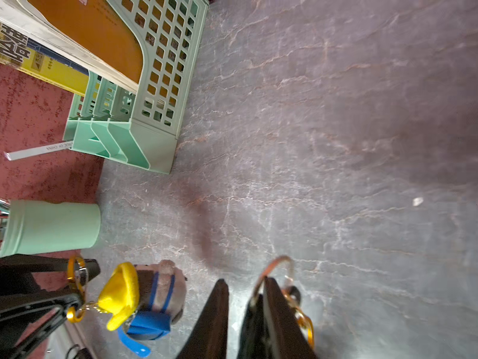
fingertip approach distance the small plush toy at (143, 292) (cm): 7.0
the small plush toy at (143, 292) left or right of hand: left
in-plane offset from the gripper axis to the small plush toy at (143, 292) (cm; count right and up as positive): [-10.1, -10.1]
